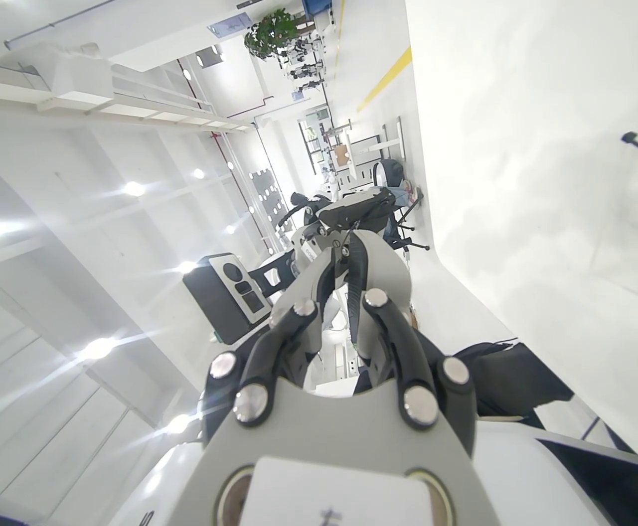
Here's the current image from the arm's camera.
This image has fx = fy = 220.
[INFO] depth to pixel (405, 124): 2.38 m
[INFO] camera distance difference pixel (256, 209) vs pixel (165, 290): 2.73 m
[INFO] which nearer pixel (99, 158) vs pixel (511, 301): Pixel (511, 301)
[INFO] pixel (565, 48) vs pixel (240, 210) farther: Pixel (240, 210)
